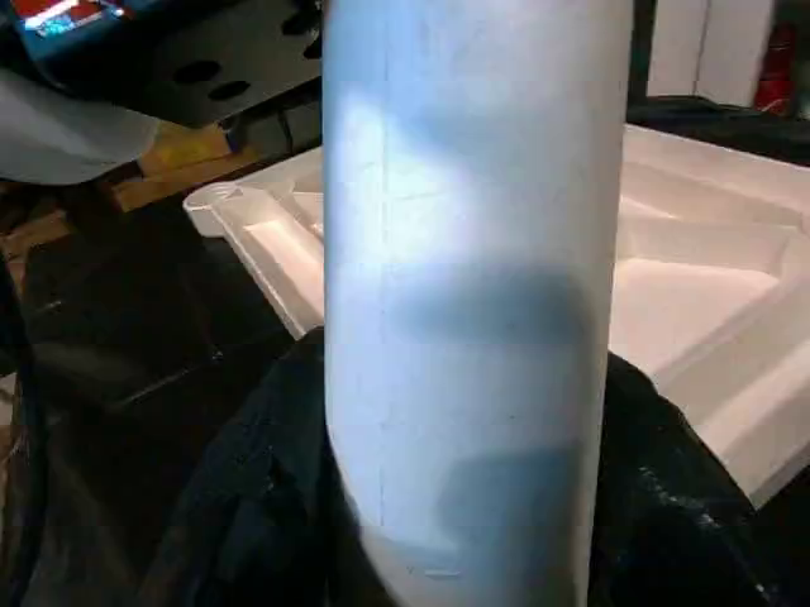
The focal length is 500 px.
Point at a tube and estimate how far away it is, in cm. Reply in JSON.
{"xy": [473, 113], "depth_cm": 5.7}
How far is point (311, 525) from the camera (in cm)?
6.7
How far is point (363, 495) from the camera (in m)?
0.07
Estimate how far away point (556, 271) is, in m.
0.06
